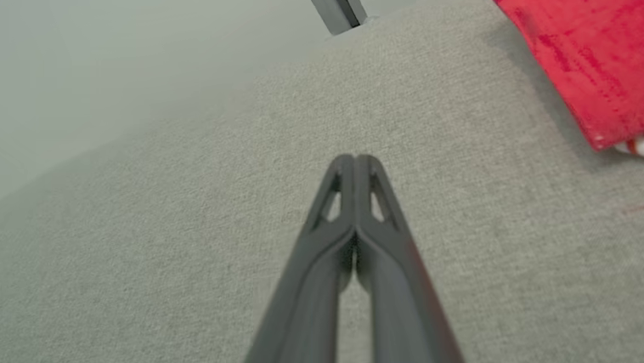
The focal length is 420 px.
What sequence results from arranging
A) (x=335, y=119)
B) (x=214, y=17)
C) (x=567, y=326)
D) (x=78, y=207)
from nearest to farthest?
(x=567, y=326), (x=335, y=119), (x=78, y=207), (x=214, y=17)

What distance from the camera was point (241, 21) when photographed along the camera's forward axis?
687 mm

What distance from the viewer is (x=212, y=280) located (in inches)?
8.84

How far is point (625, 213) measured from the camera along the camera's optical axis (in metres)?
0.136

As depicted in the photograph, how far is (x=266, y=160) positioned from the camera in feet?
0.910

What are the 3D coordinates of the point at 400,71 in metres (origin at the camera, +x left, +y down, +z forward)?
(-0.052, -0.073, 0.268)

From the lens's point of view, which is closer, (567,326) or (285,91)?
(567,326)

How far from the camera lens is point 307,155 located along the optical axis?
0.256 meters

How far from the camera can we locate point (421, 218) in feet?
0.585

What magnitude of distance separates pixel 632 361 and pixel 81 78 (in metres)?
0.910

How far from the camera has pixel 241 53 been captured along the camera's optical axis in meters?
0.726

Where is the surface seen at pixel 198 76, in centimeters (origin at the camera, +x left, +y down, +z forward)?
(22.4, -19.4, 76.8)

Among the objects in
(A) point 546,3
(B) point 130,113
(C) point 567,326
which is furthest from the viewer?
(B) point 130,113

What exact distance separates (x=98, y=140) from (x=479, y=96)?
89.4 cm

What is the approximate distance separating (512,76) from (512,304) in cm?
12.5

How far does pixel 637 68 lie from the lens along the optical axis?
0.136 metres

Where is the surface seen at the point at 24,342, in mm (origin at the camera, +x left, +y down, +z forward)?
(188, 101, 284)

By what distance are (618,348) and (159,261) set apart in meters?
0.233

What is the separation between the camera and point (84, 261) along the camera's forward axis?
0.310 meters

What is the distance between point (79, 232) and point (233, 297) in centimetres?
20.6

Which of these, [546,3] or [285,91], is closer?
[546,3]

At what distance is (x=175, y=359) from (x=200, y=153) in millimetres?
173

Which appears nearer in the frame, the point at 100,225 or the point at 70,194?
the point at 100,225
